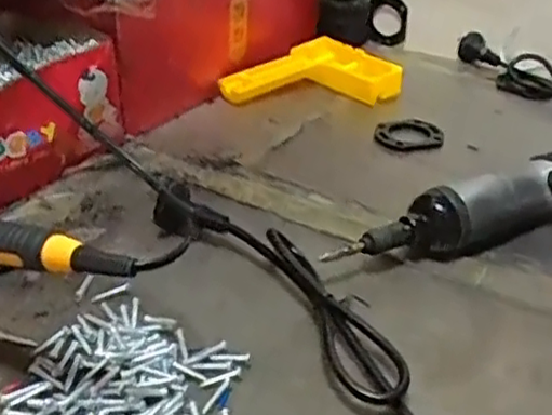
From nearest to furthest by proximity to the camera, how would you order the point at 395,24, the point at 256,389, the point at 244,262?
1. the point at 256,389
2. the point at 244,262
3. the point at 395,24

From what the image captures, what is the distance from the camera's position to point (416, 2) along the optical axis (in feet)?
3.046

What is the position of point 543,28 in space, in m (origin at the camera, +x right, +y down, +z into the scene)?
(0.318, -0.212, 0.861)

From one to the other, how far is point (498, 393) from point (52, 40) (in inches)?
17.20

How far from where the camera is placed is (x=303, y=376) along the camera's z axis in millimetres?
388

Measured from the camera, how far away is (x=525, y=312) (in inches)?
16.59

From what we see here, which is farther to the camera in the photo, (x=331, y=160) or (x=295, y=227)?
(x=331, y=160)

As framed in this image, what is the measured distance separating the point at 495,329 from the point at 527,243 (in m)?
0.093

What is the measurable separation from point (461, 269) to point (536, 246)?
61 millimetres

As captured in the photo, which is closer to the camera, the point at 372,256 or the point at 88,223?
the point at 372,256

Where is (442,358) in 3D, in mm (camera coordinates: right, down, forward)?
(88, 79, 390)

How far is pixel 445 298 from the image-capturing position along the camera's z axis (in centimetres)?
43.1

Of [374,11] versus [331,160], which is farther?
[374,11]

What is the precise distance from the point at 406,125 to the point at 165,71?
213 mm

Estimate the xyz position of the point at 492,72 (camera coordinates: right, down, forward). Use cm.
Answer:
(21.9, -13.6, 73.8)

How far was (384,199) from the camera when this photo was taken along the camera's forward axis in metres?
0.536

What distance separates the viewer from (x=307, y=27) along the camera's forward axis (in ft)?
2.699

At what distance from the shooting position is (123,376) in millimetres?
374

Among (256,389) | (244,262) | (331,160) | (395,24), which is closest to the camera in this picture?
(256,389)

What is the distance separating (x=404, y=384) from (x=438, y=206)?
13.5 cm

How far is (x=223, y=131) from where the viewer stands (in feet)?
2.051

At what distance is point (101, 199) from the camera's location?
52.9 centimetres

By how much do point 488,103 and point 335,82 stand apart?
15.3cm
